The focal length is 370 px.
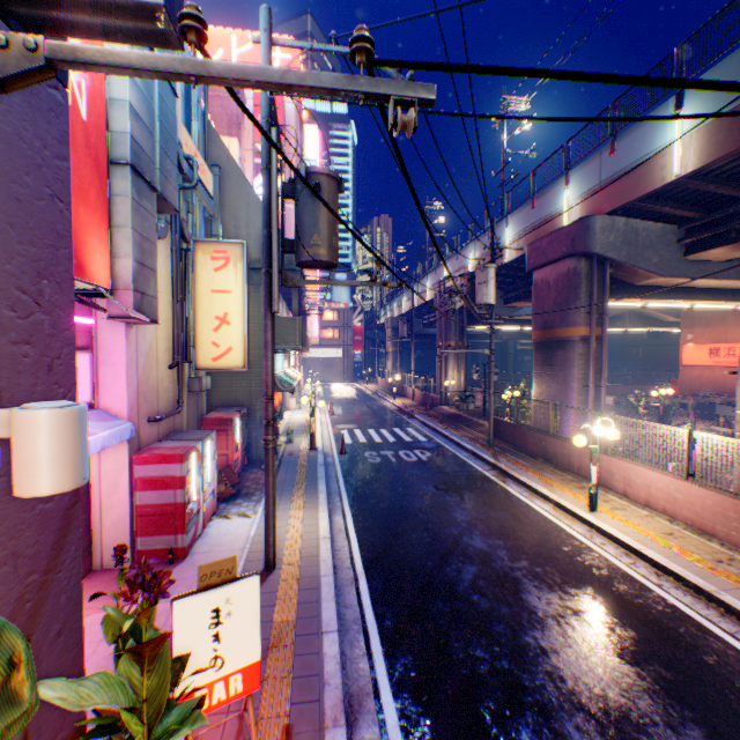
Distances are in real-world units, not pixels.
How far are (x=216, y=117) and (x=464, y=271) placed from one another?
26324 millimetres

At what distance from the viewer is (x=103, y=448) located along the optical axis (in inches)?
229

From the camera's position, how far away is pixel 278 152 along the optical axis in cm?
265

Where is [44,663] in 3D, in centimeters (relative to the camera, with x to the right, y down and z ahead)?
(-192, 173, 218)

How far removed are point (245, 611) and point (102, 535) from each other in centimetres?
487

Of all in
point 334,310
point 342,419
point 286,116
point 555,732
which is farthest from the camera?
point 334,310

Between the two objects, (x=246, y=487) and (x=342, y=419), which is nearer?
(x=246, y=487)

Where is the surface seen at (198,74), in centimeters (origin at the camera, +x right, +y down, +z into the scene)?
(-89, -153, 191)

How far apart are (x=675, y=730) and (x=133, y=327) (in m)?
9.68

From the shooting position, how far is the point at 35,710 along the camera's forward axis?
1.08m

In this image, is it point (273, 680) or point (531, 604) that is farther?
point (531, 604)

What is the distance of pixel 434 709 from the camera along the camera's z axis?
4.34m

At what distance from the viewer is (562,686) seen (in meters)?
4.65

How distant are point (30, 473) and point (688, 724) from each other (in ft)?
22.0

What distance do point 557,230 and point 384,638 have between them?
1586cm

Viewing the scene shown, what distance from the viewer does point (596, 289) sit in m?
14.6

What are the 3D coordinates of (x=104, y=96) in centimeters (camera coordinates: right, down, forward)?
(-406, -418, 566)

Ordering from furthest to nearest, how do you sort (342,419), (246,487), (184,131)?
1. (342,419)
2. (246,487)
3. (184,131)

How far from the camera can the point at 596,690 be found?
15.1 feet

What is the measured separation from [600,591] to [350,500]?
6.20 metres

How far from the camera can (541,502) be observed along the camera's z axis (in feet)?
34.4

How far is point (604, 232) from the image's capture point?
13977 mm

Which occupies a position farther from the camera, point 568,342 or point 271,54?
point 568,342
